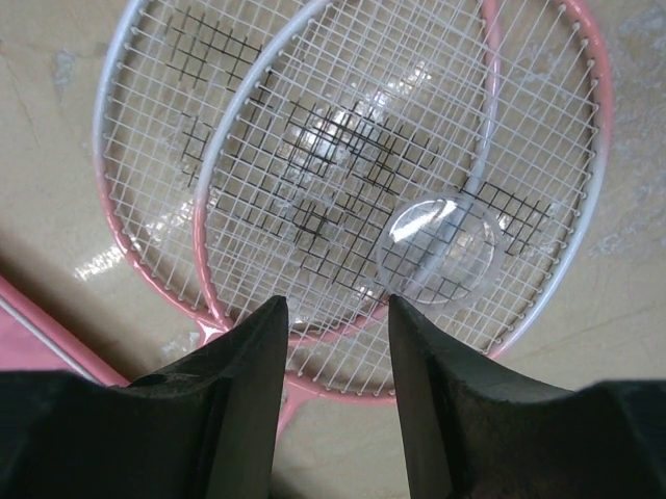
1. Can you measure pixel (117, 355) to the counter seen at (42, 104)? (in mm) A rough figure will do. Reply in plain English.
Best guess: 151 millimeters.
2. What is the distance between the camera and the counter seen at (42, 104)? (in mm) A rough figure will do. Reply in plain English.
It's roughly 219 millimeters from the lens.
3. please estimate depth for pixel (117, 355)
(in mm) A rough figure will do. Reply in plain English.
Estimated at 257 millimeters.
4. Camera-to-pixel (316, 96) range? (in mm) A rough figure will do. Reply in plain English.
Pixel (316, 96) sits about 202 millimeters away.
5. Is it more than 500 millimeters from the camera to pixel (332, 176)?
No.
